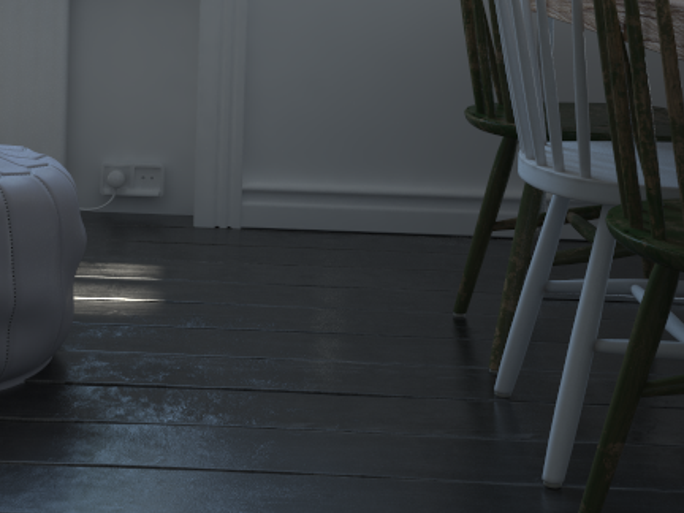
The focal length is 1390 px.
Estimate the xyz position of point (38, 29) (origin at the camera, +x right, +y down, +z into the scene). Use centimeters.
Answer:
(-78, -58, 354)

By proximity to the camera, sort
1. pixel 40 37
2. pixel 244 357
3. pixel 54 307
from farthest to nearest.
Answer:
pixel 40 37 > pixel 244 357 > pixel 54 307

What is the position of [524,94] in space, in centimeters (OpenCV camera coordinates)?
(28, -25, 216)

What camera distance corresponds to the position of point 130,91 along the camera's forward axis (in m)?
3.69

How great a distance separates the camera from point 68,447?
7.14ft

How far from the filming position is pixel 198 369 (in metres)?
2.56

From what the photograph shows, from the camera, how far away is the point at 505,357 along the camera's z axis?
98.5 inches

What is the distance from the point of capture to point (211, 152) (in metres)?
3.61

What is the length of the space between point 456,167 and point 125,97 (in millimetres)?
887

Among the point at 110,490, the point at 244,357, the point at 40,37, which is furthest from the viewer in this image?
the point at 40,37

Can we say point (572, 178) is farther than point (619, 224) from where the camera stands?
Yes

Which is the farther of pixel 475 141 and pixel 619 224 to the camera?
pixel 475 141

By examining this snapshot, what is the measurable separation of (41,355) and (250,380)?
365 millimetres

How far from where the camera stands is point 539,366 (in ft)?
8.87

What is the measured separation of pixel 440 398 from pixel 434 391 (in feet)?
0.09

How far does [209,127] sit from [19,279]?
4.41 feet

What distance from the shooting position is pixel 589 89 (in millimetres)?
3662

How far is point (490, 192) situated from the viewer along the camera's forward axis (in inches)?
114

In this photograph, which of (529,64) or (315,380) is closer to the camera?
(529,64)

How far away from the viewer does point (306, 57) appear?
3.59 meters

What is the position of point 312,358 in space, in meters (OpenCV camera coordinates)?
(-0.06, 0.18, 2.66)

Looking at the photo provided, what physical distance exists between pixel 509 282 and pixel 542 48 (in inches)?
25.5

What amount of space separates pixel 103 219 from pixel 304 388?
53.0 inches
